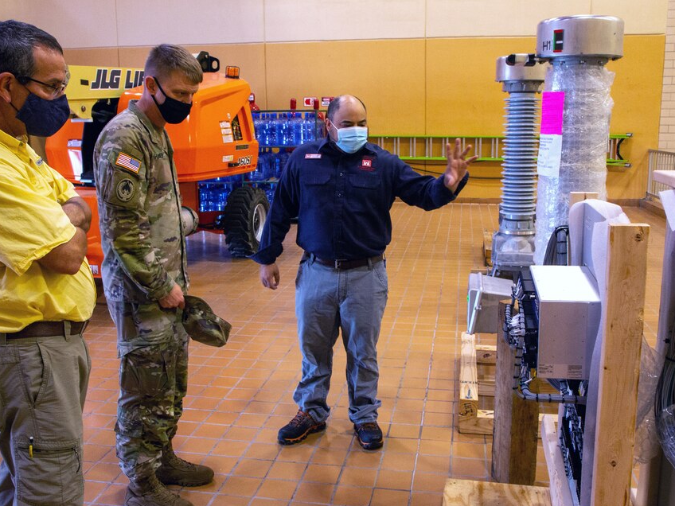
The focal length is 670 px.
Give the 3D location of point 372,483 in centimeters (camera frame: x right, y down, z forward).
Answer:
(17, 110, 322)

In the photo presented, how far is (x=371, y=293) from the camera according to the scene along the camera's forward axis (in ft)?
11.2

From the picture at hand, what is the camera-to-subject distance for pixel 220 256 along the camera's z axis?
830 centimetres

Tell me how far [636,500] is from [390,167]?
1874 millimetres

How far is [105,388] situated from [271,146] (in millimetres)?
6451

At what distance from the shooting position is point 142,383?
9.38 feet

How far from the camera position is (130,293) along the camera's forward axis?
9.22 feet

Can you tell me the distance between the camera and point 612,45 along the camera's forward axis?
342 cm

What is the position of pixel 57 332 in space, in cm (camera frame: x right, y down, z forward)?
(-88, 25, 213)

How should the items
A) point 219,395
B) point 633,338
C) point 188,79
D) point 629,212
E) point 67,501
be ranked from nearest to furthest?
point 633,338
point 67,501
point 188,79
point 219,395
point 629,212

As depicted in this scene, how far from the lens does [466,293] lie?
21.3ft

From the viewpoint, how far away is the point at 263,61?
12.9 m

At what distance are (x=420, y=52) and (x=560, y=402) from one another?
36.1ft

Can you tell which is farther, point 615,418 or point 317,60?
point 317,60

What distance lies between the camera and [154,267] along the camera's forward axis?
2741 millimetres

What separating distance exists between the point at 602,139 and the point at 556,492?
2.05 meters

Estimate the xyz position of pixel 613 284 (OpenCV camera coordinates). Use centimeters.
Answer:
(69, 8, 167)

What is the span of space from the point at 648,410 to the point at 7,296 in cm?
193

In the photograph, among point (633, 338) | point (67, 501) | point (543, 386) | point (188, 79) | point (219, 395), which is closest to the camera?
point (633, 338)

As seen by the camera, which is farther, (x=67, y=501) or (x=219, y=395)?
(x=219, y=395)

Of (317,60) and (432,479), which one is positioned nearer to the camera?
(432,479)

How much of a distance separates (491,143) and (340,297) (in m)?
9.69

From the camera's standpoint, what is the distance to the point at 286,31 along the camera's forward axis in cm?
1271
